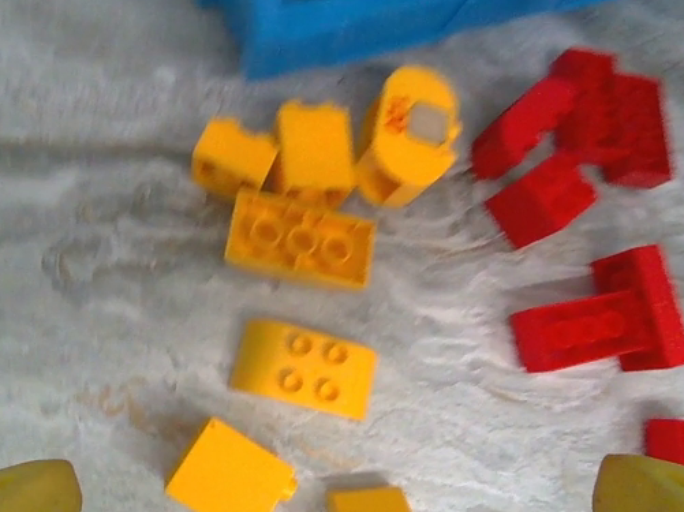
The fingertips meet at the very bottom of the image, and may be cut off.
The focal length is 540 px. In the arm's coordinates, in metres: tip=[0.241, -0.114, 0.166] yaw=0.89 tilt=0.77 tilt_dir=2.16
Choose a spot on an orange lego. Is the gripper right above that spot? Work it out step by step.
Orange lego: at (284, 238)
Where the gripper would land: (246, 461)
Offset right in the picture ~ 0.014 m
Offset up in the picture ~ 0.095 m
Picture right, in the arm's axes = (cos(yaw), sin(yaw)) = (cos(0.89), sin(0.89)) = (0.629, 0.777)
Picture up, in the arm's axes = (-sin(yaw), cos(yaw)) = (-0.777, 0.629)
Move = offset right * picture right + offset up * picture up = 0.014 * (0.629, 0.777) + 0.095 * (-0.777, 0.629) = (-0.065, 0.071) m
New position = tip + move = (0.241, -0.114) + (-0.065, 0.071) = (0.176, -0.043) m
Length of the move = sqrt((-0.065)**2 + 0.071**2) = 0.096 m
Lined up (within 0.02 m)? 0.096 >= 0.02, so no
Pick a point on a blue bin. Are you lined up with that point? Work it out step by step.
Blue bin: at (287, 25)
Where the gripper would land: (246, 461)
Offset right in the picture ~ 0.005 m
Offset up in the picture ~ 0.170 m
Picture right, in the arm's axes = (cos(yaw), sin(yaw)) = (cos(0.89), sin(0.89)) = (0.629, 0.777)
Picture up, in the arm's axes = (-sin(yaw), cos(yaw)) = (-0.777, 0.629)
Move = offset right * picture right + offset up * picture up = 0.005 * (0.629, 0.777) + 0.170 * (-0.777, 0.629) = (-0.129, 0.111) m
New position = tip + move = (0.241, -0.114) + (-0.129, 0.111) = (0.112, -0.003) m
Length of the move = sqrt((-0.129)**2 + 0.111**2) = 0.170 m
Lined up (within 0.02 m)? 0.170 >= 0.02, so no
